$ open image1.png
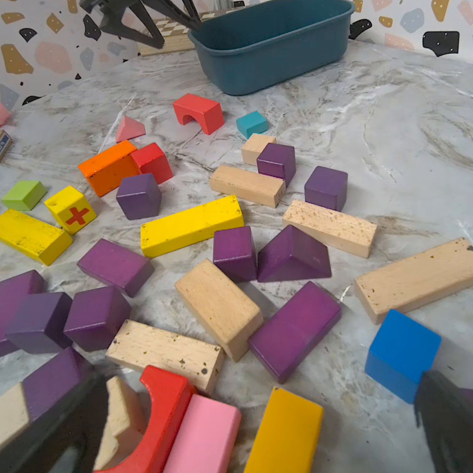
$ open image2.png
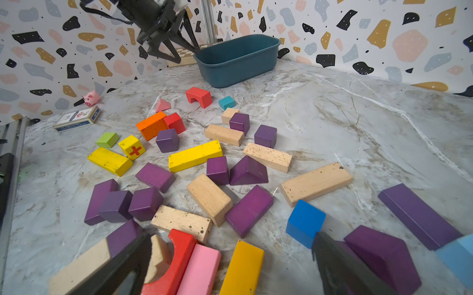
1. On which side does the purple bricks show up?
left
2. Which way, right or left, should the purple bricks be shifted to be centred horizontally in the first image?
right
